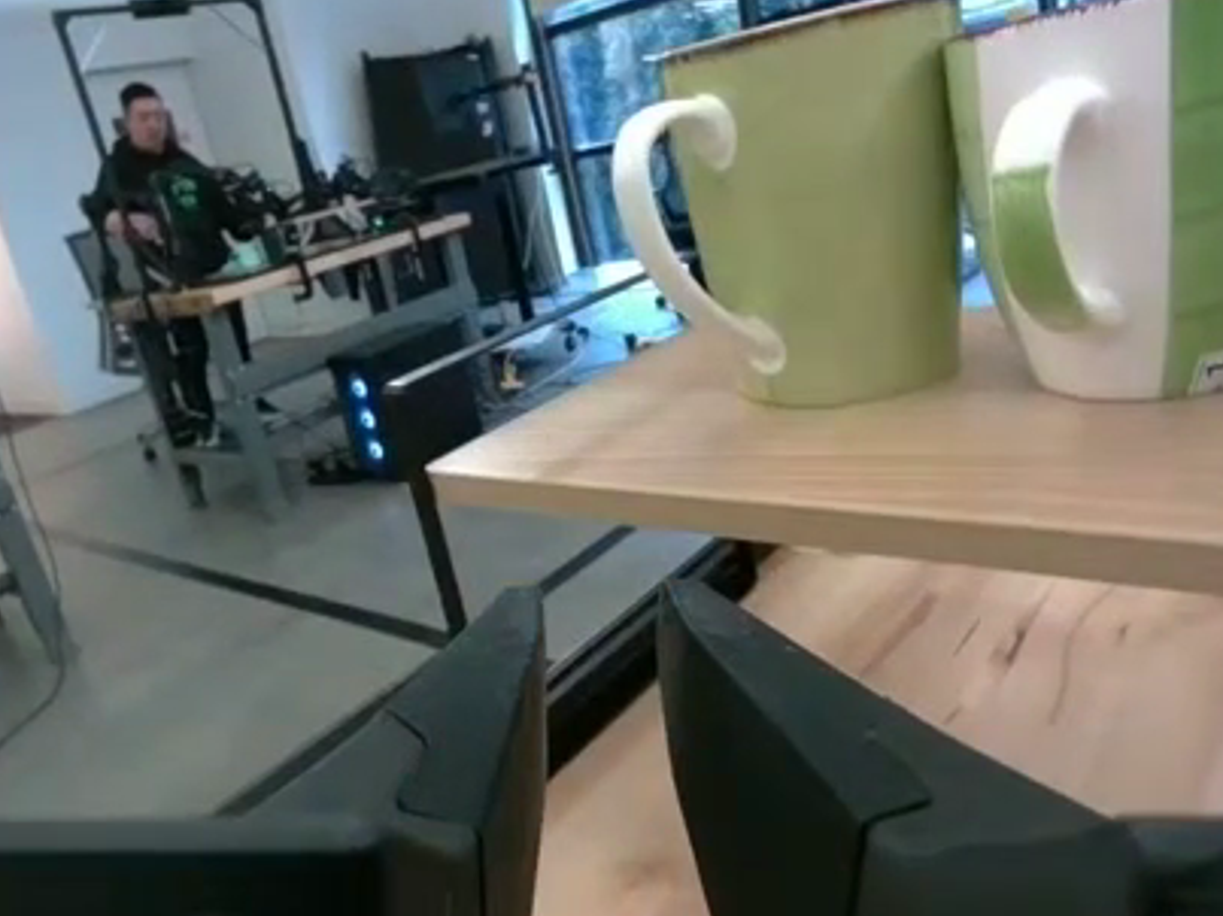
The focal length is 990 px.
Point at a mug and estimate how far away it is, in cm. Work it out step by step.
Pixel: (802, 116)
Edge pixels: (785, 22), (785, 404)
Apparent size = 404 - 22 = 382 px
Physical size ~ 11.6 cm
Distance = focal length * physical size / apparent size = 990 * 11.6 / 382 = 30.1 cm
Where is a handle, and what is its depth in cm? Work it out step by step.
Pixel: (1072, 304)
Edge pixels: (1046, 84), (1060, 329)
Apparent size = sqrt((1060 - 1046)**2 + (329 - 84)**2) = 245 px
Physical size ~ 5.9 cm
Distance = focal length * physical size / apparent size = 990 * 5.9 / 245 = 23.8 cm
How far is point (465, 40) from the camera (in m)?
5.101
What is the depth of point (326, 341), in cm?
354.7
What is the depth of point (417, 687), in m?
0.078
